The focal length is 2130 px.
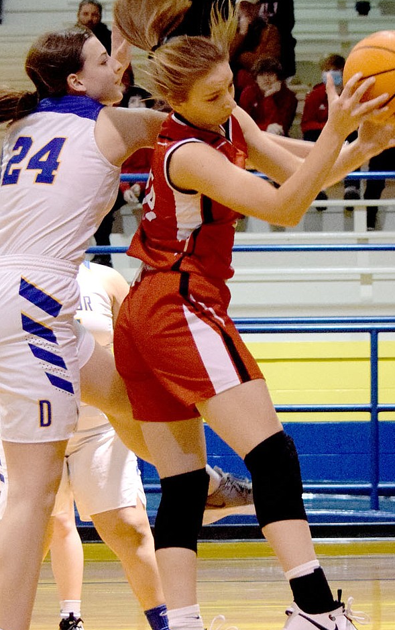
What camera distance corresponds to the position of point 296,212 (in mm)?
5169

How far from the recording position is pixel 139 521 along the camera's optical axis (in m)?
7.33

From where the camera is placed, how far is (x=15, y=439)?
213 inches

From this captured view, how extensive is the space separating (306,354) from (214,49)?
9.29 metres

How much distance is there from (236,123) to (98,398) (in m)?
0.85

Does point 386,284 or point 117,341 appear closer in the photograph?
point 117,341

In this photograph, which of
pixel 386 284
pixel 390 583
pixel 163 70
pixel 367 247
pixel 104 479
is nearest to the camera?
pixel 163 70

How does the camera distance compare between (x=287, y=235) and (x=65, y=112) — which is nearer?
(x=65, y=112)

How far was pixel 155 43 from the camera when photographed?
5711mm

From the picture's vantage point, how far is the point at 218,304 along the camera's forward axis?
218 inches

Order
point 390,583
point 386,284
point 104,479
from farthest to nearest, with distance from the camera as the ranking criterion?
point 386,284 → point 390,583 → point 104,479

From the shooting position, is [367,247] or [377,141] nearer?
[377,141]

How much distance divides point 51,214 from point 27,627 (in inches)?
42.5

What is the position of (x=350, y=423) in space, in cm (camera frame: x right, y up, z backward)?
(103, -73, -1431)

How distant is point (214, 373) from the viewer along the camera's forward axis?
5314mm

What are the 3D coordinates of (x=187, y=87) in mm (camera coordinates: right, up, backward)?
(-25, 569, -5336)

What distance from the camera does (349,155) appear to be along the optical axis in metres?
5.46

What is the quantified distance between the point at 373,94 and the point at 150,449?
3.89 feet

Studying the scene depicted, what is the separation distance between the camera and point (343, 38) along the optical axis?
71.6 feet

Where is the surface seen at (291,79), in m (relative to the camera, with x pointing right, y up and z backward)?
(0.91, 2.29, -20.72)

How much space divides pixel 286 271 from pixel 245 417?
38.6 feet

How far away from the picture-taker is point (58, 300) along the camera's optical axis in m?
5.47

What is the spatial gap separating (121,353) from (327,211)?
42.3 feet
